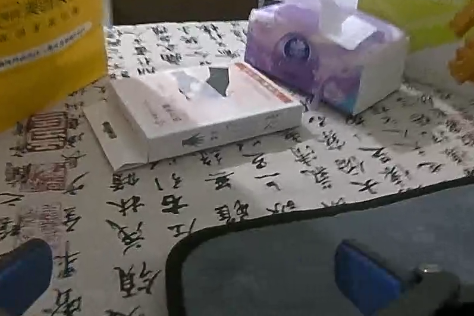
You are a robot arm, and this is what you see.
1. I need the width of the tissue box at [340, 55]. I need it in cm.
Roughly 8.5 cm.
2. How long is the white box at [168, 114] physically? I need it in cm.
Looks like 15.3 cm.
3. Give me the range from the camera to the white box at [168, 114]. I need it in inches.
Close to 12.7 in.
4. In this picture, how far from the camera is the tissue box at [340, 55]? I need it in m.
0.352 m or so.
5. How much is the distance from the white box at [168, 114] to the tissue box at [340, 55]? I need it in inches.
My estimate is 6.0 in.
